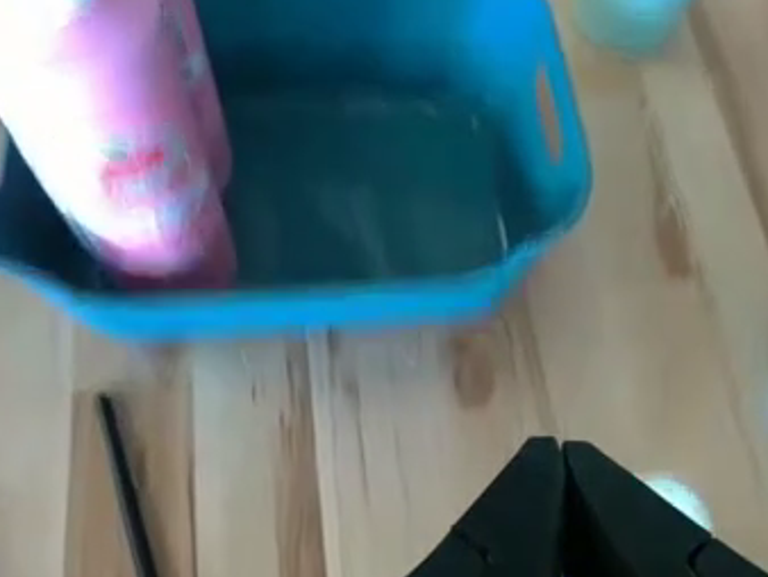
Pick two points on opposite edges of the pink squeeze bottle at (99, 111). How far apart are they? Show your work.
True size ≈ 4.5 cm
Edge pixels: (16, 142), (182, 81)
Apparent size = √((182 − 16)² + (142 − 81)²) = 177 px
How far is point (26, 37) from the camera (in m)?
0.166
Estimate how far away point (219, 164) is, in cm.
29.9
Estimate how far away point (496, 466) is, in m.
0.292
